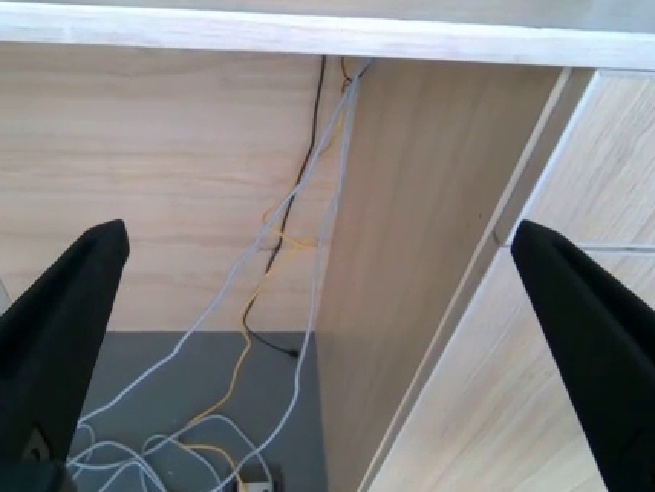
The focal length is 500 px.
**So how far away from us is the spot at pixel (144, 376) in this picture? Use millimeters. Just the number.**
1056

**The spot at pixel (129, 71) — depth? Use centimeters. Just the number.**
70.4

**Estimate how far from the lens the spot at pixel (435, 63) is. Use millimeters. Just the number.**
465

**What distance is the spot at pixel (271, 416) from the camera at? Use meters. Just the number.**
1.044

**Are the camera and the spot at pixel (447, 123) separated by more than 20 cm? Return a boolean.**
True

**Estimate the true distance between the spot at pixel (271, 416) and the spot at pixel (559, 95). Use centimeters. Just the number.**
90.4

